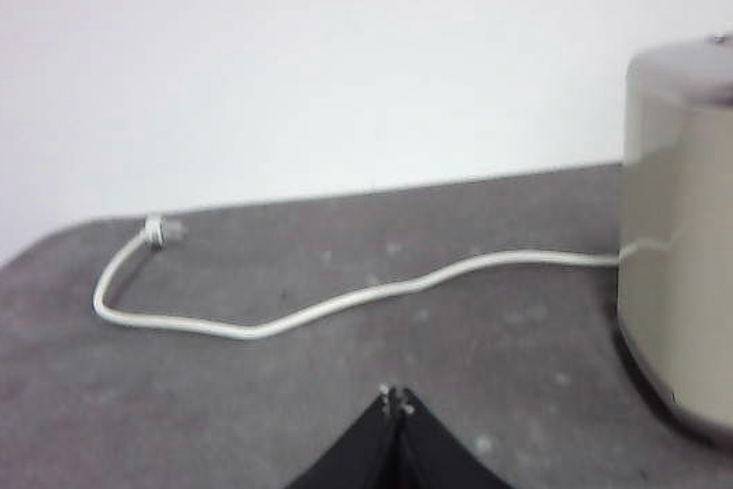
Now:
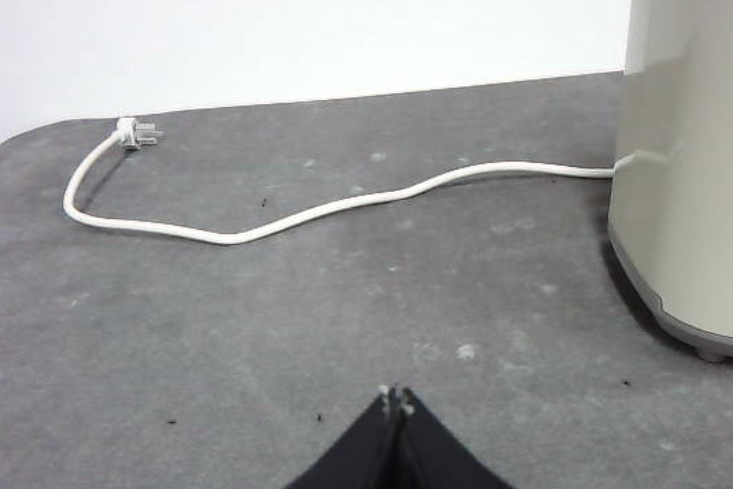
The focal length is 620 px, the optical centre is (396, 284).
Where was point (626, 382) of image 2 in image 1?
[644, 476]
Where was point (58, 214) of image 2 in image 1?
[87, 312]
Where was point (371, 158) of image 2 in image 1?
[387, 250]
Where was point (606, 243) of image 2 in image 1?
[616, 331]
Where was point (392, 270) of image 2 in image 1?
[409, 362]
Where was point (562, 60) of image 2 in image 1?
[566, 153]
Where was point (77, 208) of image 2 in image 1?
[106, 306]
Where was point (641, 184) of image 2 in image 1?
[645, 278]
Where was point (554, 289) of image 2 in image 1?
[568, 379]
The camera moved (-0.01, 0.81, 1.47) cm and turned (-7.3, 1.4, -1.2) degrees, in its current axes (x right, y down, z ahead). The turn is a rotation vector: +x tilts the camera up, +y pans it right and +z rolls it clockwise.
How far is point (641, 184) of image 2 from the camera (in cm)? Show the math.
Match in image 1: (645, 278)
Lens distortion: small
Without the rotation = (645, 278) rotated by (7.3, -1.4, 1.2) degrees = (631, 204)
Shift in y = 204 − 184 = 20 px
Pixels from centre = 204 − 284 = -80 px
Depth = (focal length × move down − pixels from centre × move ahead) / shift = (620 × 0.81 − (-80) × 1.47) / 20 = (502.2 − (-117.6)) / 20 = 619.8 / 20 = 31.0 cm
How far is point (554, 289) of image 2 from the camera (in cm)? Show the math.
Match in image 1: (568, 379)
Lens distortion: small
Without the rotation = (568, 379) rotated by (7.3, -1.4, 1.2) degrees = (549, 302)
Shift in y = 302 − 289 = 13 px
Pixels from centre = 302 − 284 = 18 px
Depth = (focal length × move down − pixels from centre × move ahead) / shift = (620 × 0.81 − 18 × 1.47) / 13 = (502.2 − 26.46) / 13 = 475.74 / 13 = 36.6 cm
